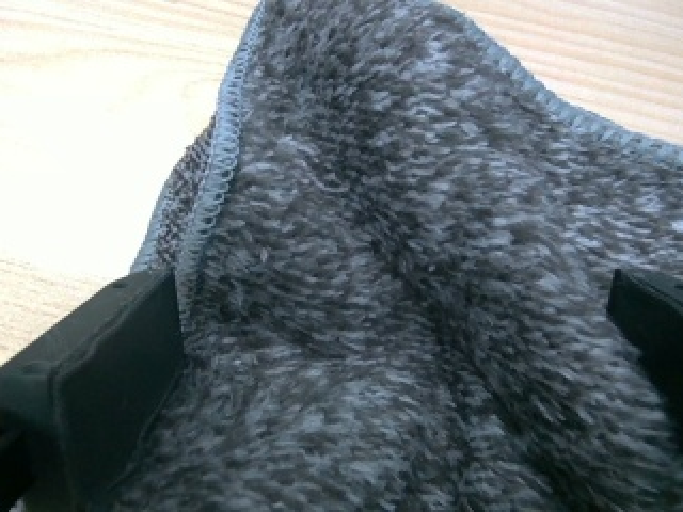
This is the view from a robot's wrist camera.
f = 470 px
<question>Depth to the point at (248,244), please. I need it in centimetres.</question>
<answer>The point at (248,244) lies at roughly 9.2 centimetres from the camera.</answer>
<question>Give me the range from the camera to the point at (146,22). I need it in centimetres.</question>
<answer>The camera is separated from the point at (146,22) by 16.0 centimetres.</answer>
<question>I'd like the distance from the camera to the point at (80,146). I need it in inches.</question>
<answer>The camera sees the point at (80,146) at a depth of 5.1 inches.</answer>
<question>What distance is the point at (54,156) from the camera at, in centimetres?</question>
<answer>The point at (54,156) appears at a camera distance of 12.7 centimetres.</answer>
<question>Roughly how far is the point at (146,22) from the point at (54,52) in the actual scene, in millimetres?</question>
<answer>From the point at (146,22) to the point at (54,52) it is 31 millimetres.</answer>
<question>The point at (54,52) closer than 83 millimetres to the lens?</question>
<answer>Nope</answer>
